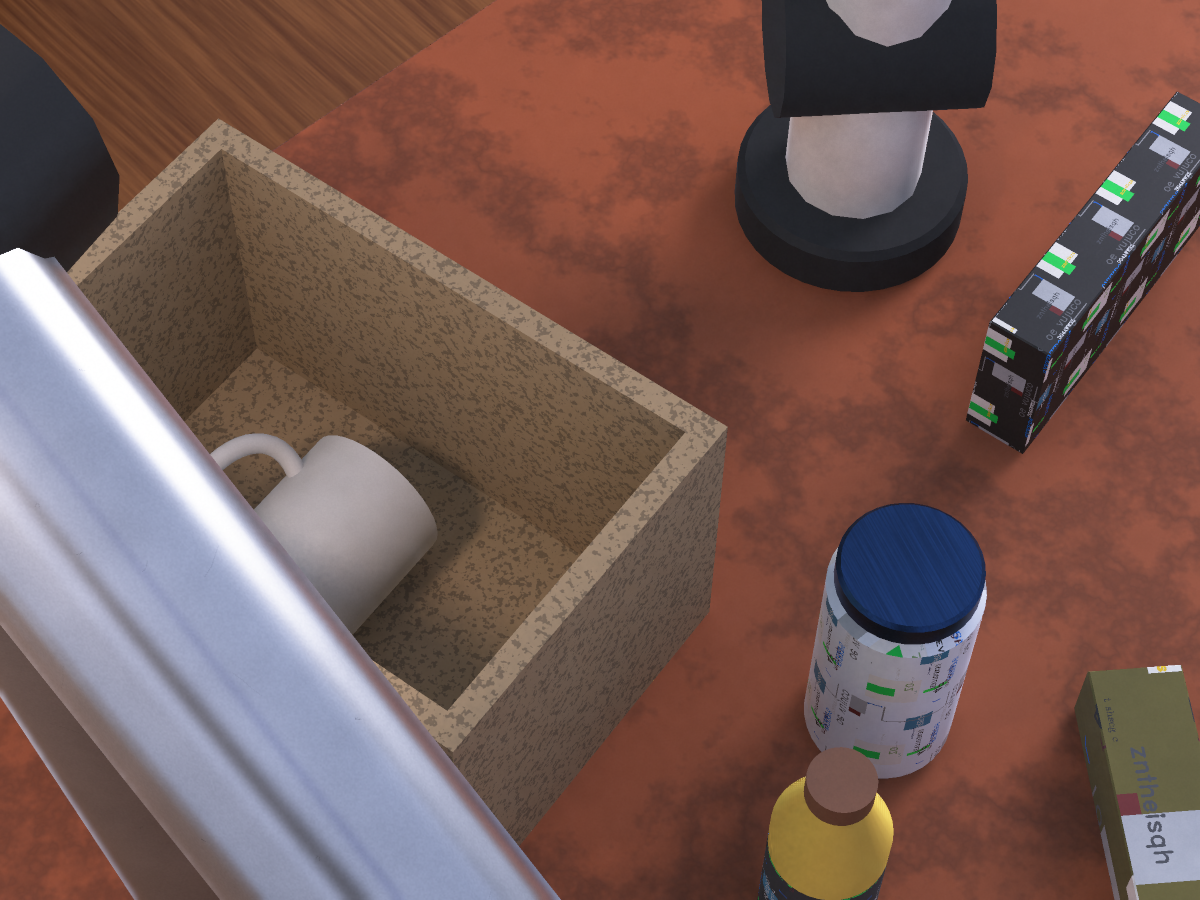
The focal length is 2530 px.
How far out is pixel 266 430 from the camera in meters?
1.33

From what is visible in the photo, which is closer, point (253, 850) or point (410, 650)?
point (253, 850)

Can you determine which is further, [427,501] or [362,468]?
[427,501]

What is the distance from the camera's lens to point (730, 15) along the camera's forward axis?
149.2cm

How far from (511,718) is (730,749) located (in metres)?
0.18

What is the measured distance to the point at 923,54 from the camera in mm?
1248

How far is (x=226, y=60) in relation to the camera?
7.609 ft

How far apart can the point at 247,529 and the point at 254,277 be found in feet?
2.14

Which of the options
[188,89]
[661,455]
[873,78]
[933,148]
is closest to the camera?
[661,455]

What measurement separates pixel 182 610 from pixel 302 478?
23.29 inches

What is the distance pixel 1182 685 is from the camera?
1210 mm

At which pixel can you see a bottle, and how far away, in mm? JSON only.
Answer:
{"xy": [828, 833], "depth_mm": 1061}

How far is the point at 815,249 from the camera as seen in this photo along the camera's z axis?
4.455 ft

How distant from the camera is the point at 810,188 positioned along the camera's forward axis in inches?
53.62

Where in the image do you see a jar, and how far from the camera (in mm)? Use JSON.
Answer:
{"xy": [895, 636], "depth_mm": 1107}

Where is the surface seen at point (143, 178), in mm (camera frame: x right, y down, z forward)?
(-405, -241, 2243)

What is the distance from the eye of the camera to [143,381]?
66.1cm

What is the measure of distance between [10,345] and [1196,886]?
2.315 ft

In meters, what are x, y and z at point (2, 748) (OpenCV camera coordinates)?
(-0.291, 0.145, 1.229)
